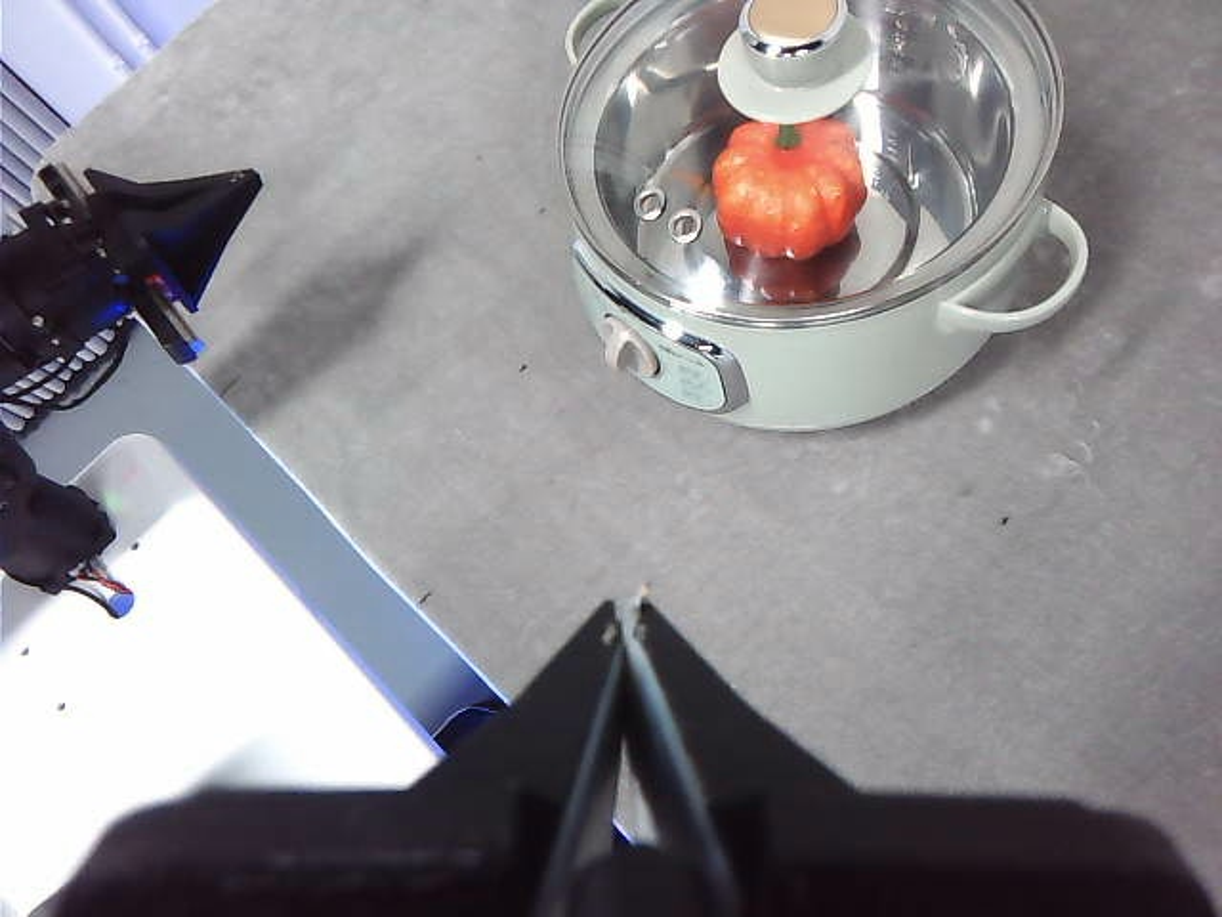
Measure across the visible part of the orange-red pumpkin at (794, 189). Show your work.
Real span ≈ 7.9 cm
Endpoints: (713, 192), (865, 188)
Span in the image = √((865 − 713)² + (192 − 188)²) = 152 px
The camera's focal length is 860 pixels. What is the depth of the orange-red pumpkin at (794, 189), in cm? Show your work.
Depth = focal length × real span ÷ span in the image = 860 × 7.9 ÷ 152 = 44.7 cm
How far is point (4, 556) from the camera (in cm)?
50.2
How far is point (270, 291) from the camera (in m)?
0.621
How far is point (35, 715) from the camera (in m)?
0.523
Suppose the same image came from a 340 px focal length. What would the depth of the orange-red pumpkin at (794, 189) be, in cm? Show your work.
Depth = focal length × real span ÷ span in the image = 340 × 7.9 ÷ 152 = 17.7 cm
